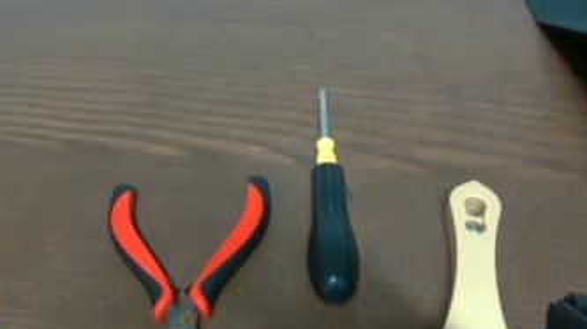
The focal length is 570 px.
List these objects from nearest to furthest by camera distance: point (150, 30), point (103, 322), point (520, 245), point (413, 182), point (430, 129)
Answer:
point (103, 322) < point (520, 245) < point (413, 182) < point (430, 129) < point (150, 30)

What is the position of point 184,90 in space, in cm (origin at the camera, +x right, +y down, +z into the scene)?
(-7.4, -5.0, 38.4)

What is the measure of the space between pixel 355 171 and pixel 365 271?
0.219 feet

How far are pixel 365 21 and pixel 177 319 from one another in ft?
0.92

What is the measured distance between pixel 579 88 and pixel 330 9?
0.628 ft

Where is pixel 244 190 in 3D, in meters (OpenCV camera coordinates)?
(-0.028, 0.014, 0.320)

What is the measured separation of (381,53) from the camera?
41.3cm

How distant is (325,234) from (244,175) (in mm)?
73

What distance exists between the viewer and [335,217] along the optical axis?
284mm

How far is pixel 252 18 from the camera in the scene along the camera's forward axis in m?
0.45

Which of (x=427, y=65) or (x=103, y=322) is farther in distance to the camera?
(x=427, y=65)

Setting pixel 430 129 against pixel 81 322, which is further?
pixel 430 129

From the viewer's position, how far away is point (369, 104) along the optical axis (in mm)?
372

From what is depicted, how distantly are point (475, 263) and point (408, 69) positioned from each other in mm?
171

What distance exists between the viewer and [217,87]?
0.39m

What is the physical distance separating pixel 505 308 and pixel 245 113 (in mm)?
188

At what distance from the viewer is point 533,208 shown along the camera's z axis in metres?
0.31

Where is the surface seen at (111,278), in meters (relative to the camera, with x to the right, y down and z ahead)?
(-0.089, 0.056, 0.281)

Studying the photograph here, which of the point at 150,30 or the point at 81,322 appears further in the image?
the point at 150,30

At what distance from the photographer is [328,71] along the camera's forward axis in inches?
15.67

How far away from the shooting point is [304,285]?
0.28m

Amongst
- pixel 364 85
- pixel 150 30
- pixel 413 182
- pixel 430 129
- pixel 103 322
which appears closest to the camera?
pixel 103 322

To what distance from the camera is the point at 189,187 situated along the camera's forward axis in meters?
0.32
